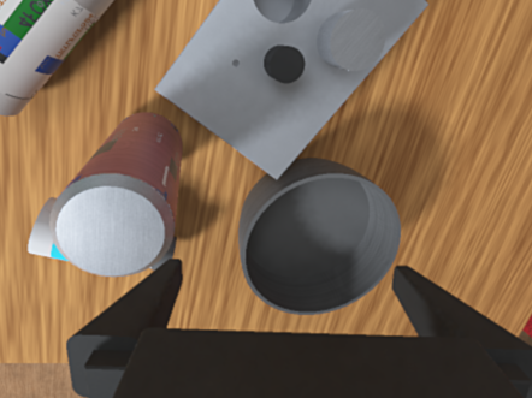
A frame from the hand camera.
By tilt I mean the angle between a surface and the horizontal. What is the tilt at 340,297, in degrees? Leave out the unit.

88

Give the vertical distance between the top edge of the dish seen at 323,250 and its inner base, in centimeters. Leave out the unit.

4.2

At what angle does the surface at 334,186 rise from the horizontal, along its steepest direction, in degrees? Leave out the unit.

0

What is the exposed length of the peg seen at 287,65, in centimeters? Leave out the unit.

2.0

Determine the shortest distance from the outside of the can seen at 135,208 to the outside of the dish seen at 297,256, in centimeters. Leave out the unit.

6.3

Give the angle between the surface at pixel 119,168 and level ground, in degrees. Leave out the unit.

89

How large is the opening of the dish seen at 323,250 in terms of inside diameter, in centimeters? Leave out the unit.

12.7

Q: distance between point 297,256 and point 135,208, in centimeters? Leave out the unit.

21.2

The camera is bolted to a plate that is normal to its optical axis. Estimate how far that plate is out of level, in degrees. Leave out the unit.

29

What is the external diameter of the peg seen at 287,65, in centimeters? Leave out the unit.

2.1

